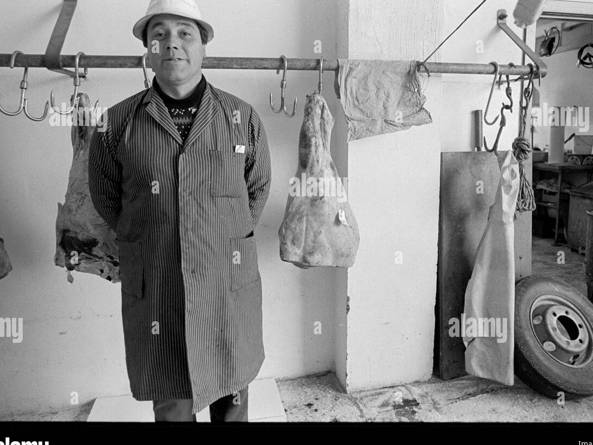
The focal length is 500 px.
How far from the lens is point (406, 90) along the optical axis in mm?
1812

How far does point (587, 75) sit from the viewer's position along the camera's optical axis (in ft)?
16.9

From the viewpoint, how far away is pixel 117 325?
2094mm

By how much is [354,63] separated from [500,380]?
1400 mm

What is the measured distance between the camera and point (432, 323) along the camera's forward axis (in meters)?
2.15

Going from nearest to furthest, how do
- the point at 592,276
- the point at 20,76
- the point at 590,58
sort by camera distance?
the point at 20,76 → the point at 592,276 → the point at 590,58

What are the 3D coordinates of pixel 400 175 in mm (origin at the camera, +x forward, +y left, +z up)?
(2032, -430, 193)

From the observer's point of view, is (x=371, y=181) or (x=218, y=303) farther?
(x=371, y=181)

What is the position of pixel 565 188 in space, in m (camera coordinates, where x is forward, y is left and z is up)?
(4.47, -2.49, 0.31)

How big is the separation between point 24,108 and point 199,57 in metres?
0.57

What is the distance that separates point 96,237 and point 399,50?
1337mm

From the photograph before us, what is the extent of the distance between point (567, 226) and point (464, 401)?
2945 millimetres

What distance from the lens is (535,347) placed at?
6.66ft

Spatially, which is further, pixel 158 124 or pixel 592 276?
pixel 592 276

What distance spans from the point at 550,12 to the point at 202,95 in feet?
5.73

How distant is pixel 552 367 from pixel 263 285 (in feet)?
4.09

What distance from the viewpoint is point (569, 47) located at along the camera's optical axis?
5305 mm

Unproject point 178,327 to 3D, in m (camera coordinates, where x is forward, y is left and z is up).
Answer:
(1.44, 0.34, -0.30)

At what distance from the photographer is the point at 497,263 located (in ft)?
6.56

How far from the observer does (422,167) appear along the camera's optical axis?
2.05 metres

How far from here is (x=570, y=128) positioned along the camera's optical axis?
5523 millimetres

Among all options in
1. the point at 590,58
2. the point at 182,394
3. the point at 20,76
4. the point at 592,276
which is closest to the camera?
the point at 182,394

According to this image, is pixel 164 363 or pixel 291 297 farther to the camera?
pixel 291 297
